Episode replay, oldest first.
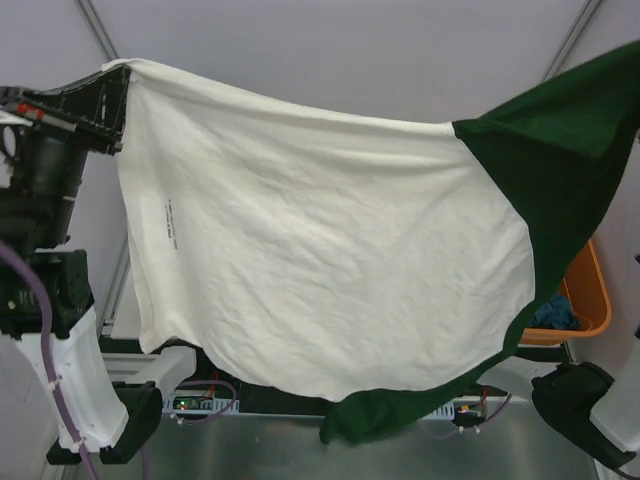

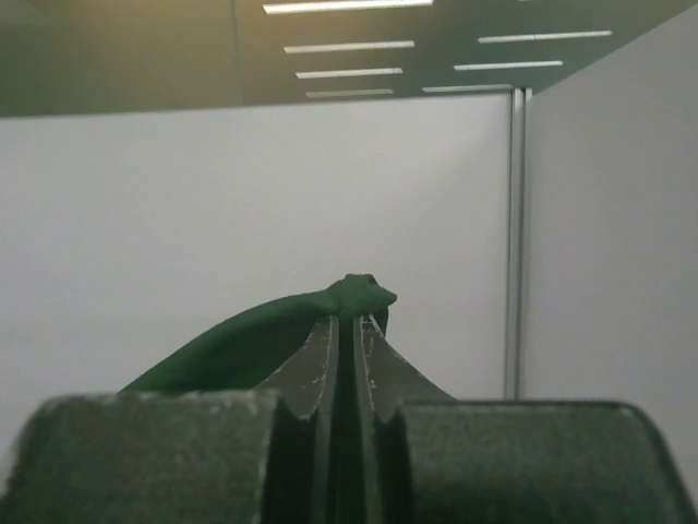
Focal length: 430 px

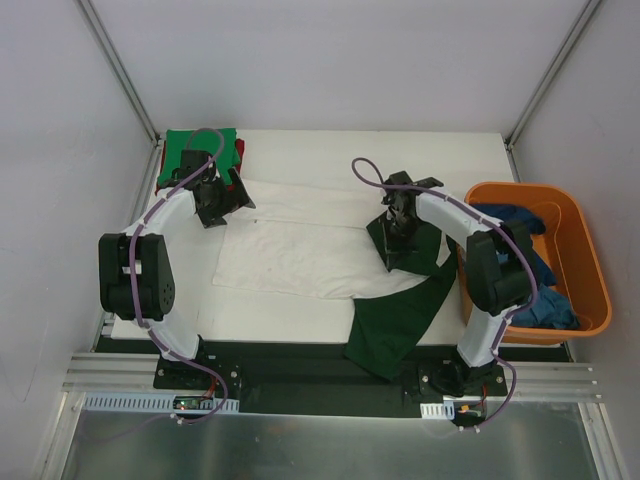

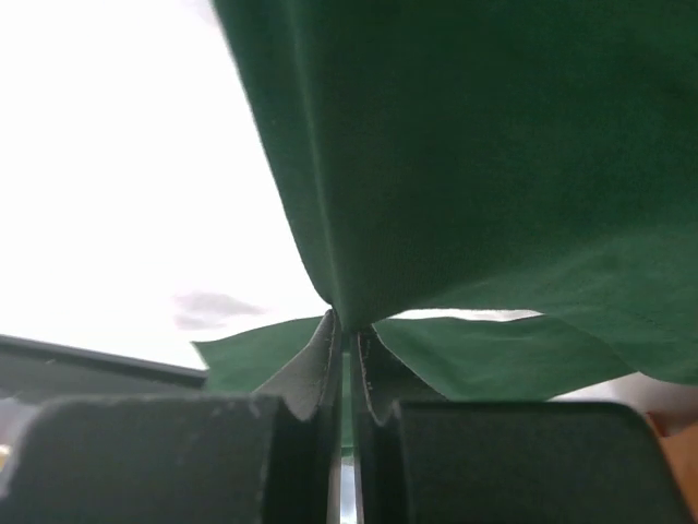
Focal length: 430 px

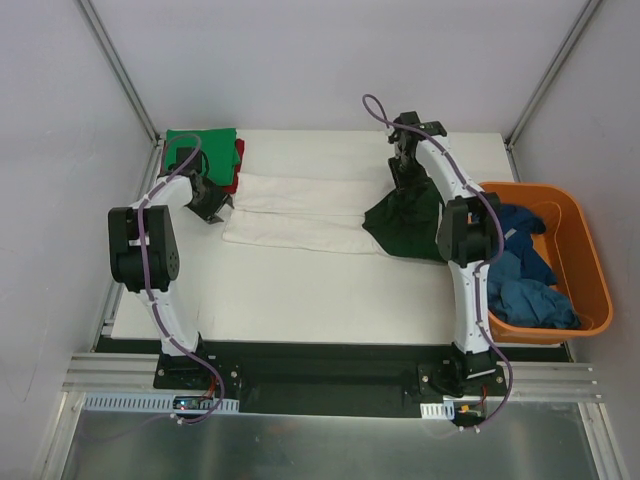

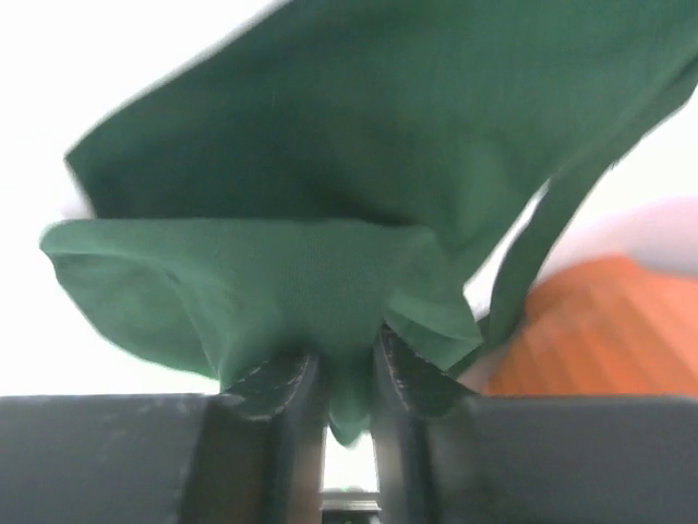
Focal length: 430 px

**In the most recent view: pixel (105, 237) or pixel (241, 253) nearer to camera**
pixel (241, 253)

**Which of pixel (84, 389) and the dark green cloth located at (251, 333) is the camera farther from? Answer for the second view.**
pixel (84, 389)

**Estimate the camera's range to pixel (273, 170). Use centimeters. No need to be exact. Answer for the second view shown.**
76

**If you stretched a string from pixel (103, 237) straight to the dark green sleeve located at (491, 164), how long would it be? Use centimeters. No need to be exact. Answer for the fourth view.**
20

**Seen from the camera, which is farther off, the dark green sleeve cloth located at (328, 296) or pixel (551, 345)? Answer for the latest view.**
pixel (551, 345)

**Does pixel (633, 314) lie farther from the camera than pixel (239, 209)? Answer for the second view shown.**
No

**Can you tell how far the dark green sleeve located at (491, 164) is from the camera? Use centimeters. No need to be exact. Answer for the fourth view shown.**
14

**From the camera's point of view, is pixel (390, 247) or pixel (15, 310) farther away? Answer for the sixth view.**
pixel (15, 310)

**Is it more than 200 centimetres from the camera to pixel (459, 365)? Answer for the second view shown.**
No

